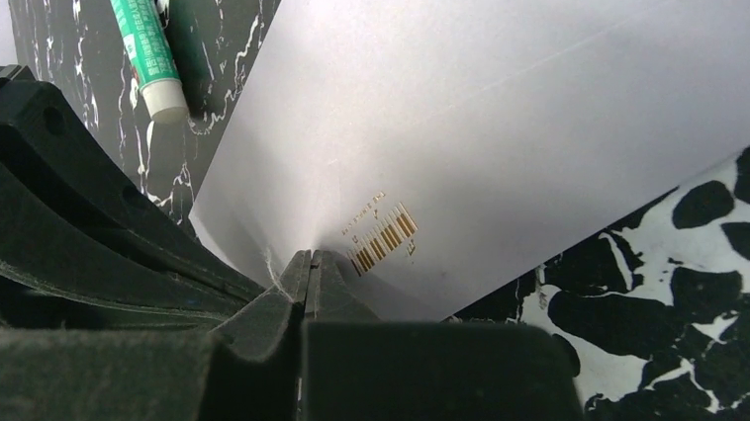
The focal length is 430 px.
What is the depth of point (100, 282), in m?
0.121
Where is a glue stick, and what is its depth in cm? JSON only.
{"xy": [142, 42], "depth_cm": 19.7}
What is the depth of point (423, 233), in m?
0.120
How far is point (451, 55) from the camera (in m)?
0.102
